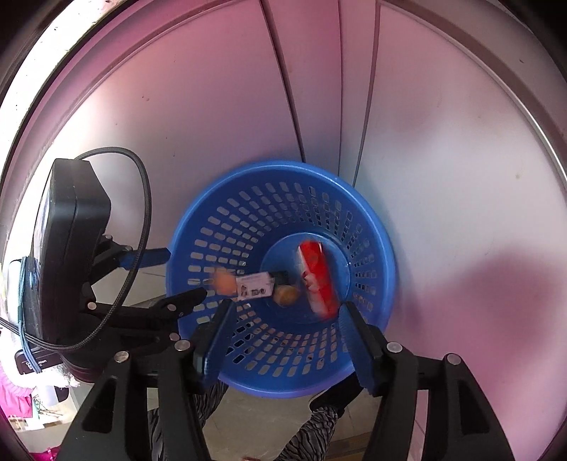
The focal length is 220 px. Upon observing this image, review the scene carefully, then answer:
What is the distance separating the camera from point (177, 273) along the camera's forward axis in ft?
0.700

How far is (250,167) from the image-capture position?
199 millimetres

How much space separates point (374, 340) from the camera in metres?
0.078

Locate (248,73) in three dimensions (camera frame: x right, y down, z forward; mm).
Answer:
(-26, -122, 118)

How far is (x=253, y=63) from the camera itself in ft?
0.363

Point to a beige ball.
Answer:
(287,294)

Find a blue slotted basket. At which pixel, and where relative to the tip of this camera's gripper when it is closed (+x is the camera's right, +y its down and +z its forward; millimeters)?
(386, 248), offset (83, -34, 41)

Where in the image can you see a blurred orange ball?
(224,279)

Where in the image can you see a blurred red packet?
(316, 279)

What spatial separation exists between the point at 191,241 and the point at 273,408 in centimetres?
73.2

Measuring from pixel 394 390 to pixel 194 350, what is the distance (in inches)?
2.81

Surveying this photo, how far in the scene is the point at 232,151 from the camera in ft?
0.608

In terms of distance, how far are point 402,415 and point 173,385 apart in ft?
0.224

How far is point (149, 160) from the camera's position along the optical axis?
15.6 centimetres

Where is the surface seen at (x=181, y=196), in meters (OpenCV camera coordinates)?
(-0.112, -0.052, 0.212)

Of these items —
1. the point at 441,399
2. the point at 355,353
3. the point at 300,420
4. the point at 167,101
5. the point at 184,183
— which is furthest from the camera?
the point at 300,420

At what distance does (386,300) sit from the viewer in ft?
0.547

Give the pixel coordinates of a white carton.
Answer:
[255, 283]

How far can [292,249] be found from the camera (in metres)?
0.314

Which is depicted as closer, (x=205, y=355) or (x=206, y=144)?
(x=205, y=355)

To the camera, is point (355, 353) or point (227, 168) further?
point (227, 168)

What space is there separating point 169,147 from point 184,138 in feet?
0.052
